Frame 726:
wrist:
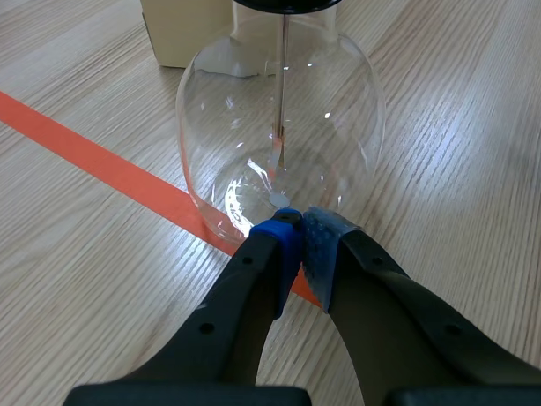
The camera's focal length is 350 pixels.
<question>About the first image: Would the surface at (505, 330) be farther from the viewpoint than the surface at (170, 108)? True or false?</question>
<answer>False.</answer>
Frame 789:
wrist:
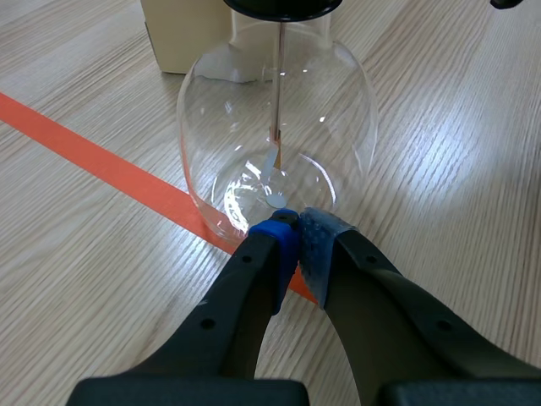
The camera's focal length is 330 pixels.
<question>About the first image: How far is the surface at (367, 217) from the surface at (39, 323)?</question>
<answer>Approximately 172 millimetres.</answer>
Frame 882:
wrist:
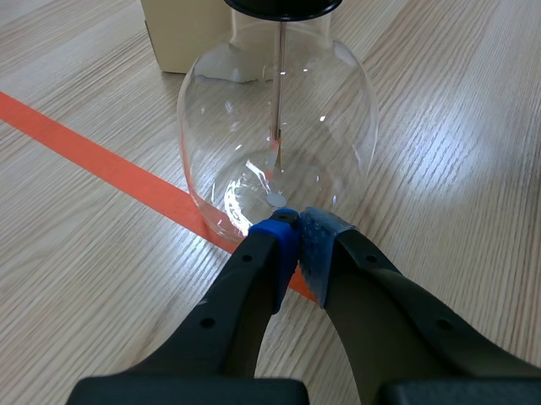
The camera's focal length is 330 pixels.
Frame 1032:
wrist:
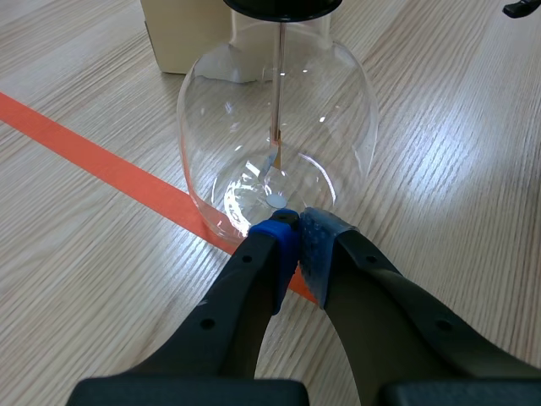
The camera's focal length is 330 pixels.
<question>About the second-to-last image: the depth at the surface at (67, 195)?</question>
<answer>Approximately 200 millimetres.</answer>
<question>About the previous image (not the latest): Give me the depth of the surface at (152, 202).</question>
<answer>Approximately 197 millimetres.</answer>
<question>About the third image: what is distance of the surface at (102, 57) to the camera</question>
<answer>Approximately 279 millimetres.</answer>
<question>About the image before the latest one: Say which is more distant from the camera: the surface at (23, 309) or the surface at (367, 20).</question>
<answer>The surface at (367, 20).</answer>
